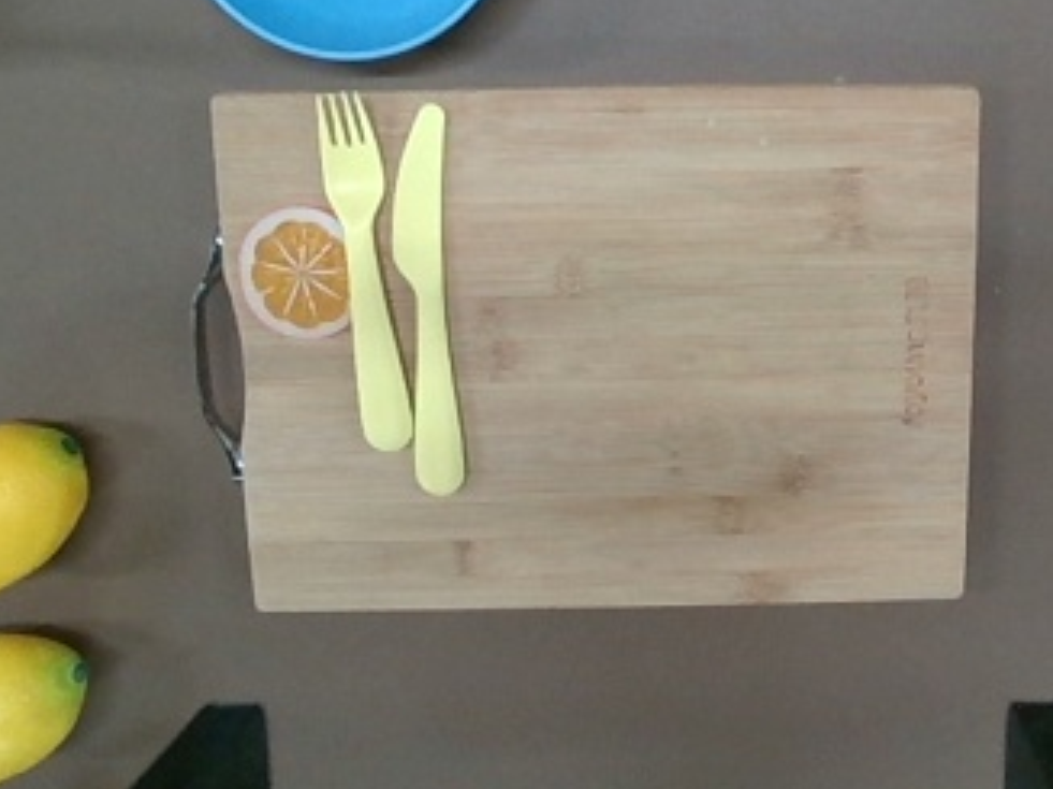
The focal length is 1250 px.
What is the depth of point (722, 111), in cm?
53.6
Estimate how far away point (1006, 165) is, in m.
0.557
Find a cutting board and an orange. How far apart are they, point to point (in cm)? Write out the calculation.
Cutting board: pixel (713, 285), depth ~ 54.9 cm
Orange: pixel (297, 275), depth ~ 54.0 cm
Difference across the image ~ 18.0 cm
Depth difference = 54.9 - 54.0 = 0.9 cm
Total distance = sqrt(difference across the image**2 + depth difference**2) = sqrt(18.0**2 + 0.9**2) = 18.0 cm
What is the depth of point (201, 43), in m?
0.537
